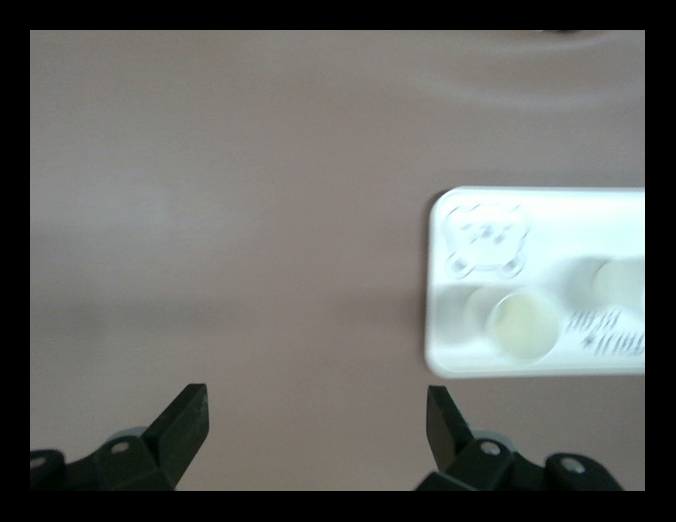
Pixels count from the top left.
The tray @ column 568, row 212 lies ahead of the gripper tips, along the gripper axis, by 11.2 in.
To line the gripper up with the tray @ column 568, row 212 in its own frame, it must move 3.9 in up.
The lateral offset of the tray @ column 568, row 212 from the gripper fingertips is 11.0 in to the right.
